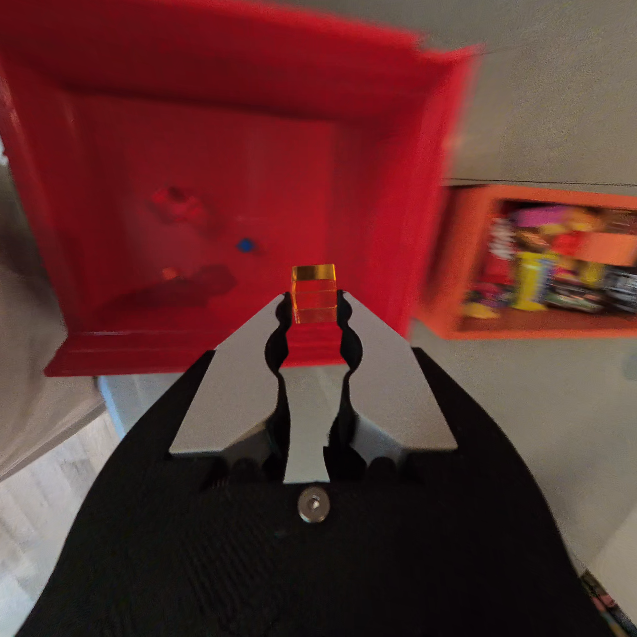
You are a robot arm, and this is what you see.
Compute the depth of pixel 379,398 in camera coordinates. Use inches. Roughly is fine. That's 3 inches.
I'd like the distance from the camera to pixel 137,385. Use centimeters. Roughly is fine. About 32 centimeters from the camera.
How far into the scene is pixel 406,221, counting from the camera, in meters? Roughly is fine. Around 0.21 meters.
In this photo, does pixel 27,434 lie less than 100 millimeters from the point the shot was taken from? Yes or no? no
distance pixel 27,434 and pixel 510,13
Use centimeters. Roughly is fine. That's roughly 58 centimeters.
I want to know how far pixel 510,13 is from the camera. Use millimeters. It's roughly 228 millimeters from the lens.
